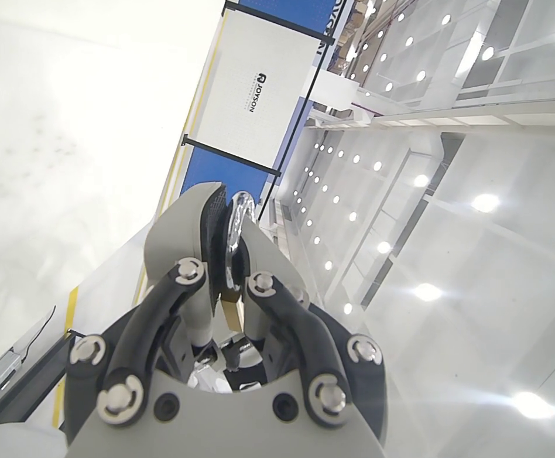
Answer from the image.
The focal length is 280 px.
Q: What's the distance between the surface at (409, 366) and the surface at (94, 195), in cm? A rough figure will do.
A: My estimate is 897 centimeters.
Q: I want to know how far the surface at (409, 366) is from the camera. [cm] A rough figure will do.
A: It's about 776 centimeters away.
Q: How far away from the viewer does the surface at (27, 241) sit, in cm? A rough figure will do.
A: The surface at (27, 241) sits about 26 centimeters away.
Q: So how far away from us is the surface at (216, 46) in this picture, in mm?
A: Looks like 2808 millimeters.
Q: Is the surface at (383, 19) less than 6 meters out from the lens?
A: no
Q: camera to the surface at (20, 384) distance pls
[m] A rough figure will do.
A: The depth is 1.52 meters.
